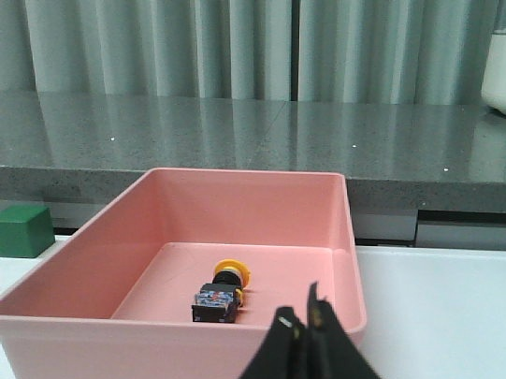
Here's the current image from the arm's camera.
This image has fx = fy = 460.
**right shift needed to reach the button @ <222, 293>?**
no

**right shift needed to reach the pink bin @ <56, 366>?**
no

**Robot self-check: advance 220 millimeters in gripper direction; still short of the pink bin @ <56, 366>?**
no

**remaining TCP advance to the button @ <222, 293>?**
Approximately 281 millimeters.

